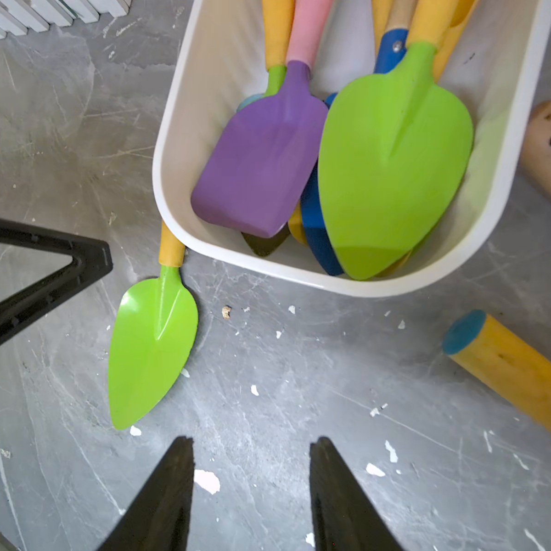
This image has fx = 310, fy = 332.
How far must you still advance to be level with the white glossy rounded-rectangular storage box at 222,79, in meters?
Approx. 0.170 meters.
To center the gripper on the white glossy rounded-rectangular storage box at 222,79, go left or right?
Left.
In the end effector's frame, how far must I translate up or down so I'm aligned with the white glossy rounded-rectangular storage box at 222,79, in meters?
Up by 0.105 meters.
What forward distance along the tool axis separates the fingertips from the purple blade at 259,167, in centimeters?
Approx. 13.1 centimeters.
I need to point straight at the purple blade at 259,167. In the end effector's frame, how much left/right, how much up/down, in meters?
Right by 0.009 meters, up by 0.060 meters.
